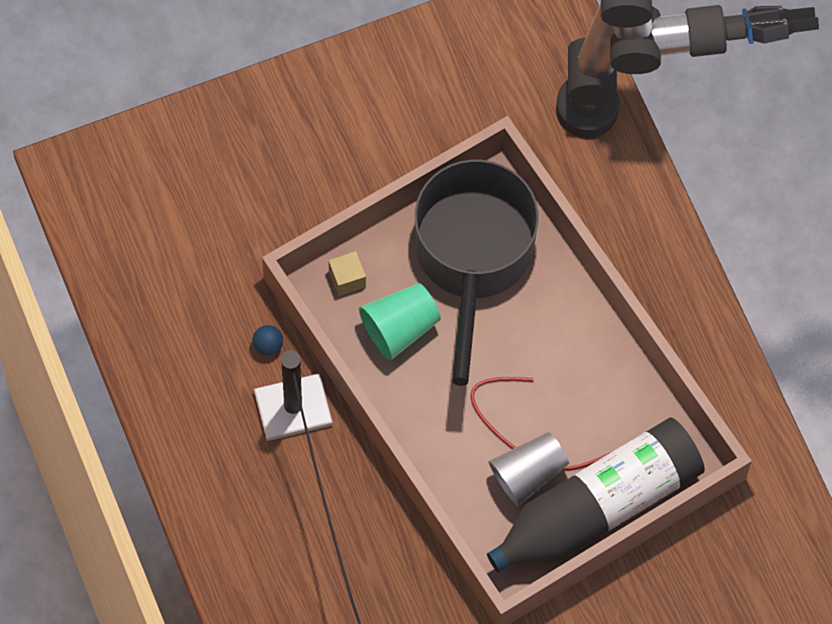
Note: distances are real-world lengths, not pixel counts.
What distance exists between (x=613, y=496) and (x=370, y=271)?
19.22 inches

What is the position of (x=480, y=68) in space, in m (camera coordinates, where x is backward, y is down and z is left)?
(-5.113, -0.345, -0.092)

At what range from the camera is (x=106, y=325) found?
4961mm

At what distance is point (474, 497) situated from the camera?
15.988 ft

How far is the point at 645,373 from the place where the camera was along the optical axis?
16.217 ft

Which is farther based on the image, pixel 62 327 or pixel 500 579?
pixel 62 327

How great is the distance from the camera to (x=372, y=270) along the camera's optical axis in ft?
16.382

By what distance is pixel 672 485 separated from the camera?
189.78 inches

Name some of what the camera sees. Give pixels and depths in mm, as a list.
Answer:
- cup (399, 319): 4883 mm

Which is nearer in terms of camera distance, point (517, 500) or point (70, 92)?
point (517, 500)

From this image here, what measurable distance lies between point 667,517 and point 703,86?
1.442 m

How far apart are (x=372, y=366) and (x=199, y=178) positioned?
0.373 meters

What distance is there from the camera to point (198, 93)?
509.3cm

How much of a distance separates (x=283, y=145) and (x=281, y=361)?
1.446ft

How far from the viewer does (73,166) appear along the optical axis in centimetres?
504.8

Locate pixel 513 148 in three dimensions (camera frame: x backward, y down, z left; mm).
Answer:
(-5013, -228, -135)

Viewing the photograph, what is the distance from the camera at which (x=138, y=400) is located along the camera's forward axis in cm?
492.1
